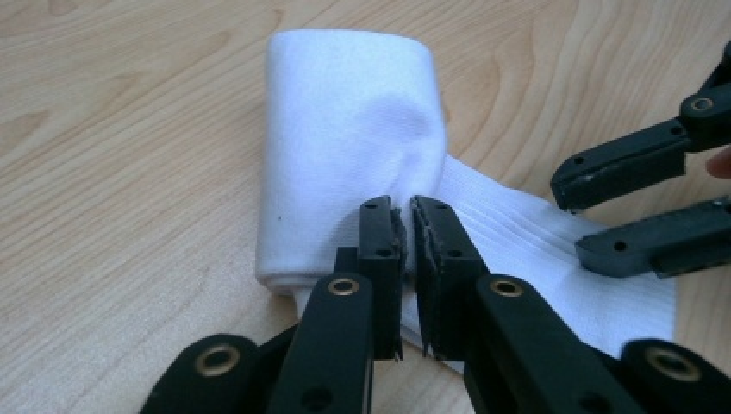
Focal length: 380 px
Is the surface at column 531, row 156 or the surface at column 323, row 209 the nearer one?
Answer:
The surface at column 323, row 209
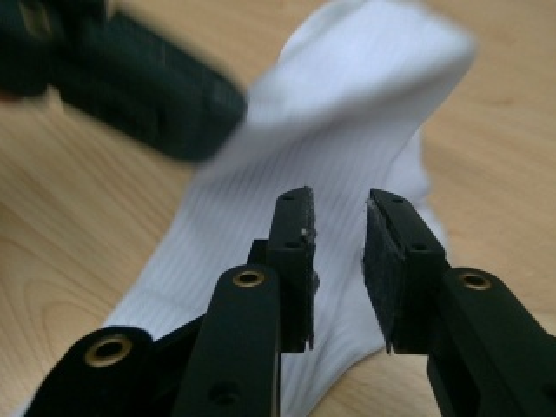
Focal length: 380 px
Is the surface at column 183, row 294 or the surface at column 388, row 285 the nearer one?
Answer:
The surface at column 388, row 285
